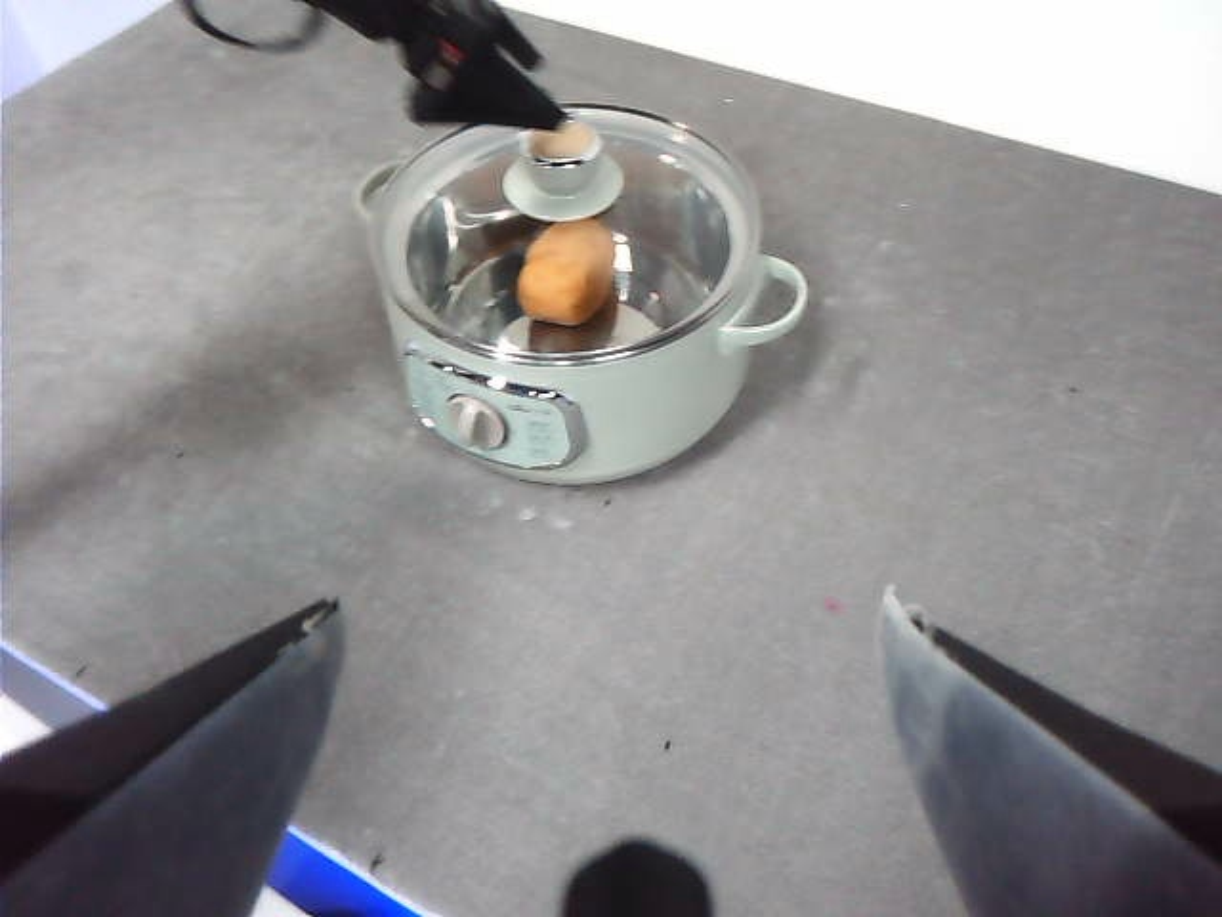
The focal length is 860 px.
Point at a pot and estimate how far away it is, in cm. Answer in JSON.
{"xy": [604, 400], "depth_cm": 49.2}
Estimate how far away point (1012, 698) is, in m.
0.101
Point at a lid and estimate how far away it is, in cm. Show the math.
Position in the image: (680, 220)
Edge pixels: (380, 234), (757, 234)
Apparent span = 757 - 380 = 377 px
Physical span ≈ 23.7 cm
Distance from the camera = focal length · physical span / apparent span = 860 · 23.7 / 377 = 54.1 cm
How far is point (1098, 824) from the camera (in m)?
0.085
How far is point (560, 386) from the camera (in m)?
0.481
